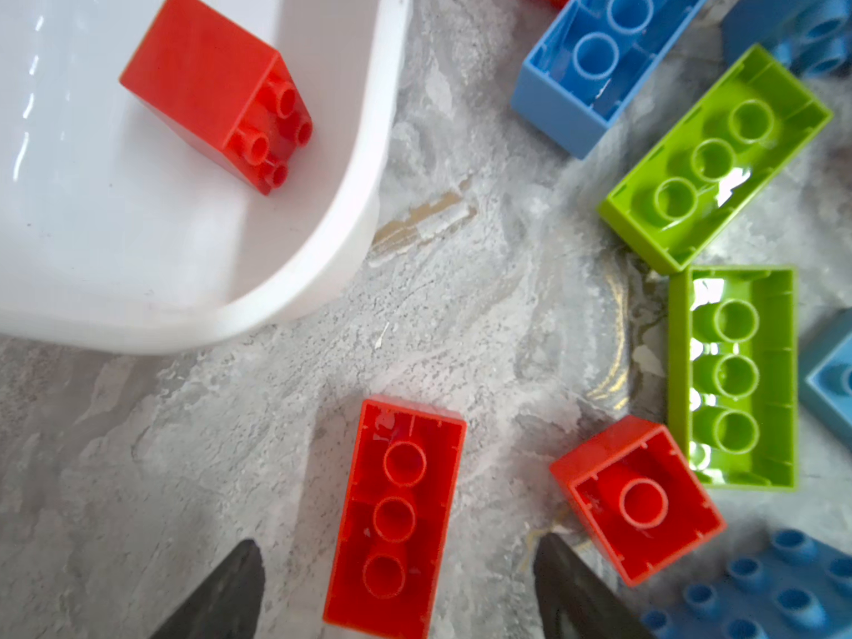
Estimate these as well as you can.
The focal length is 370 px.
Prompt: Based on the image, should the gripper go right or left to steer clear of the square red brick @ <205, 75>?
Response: Right.

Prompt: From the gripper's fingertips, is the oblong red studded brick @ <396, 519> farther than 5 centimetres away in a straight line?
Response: No.

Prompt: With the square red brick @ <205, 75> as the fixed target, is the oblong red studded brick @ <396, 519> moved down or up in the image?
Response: Up.

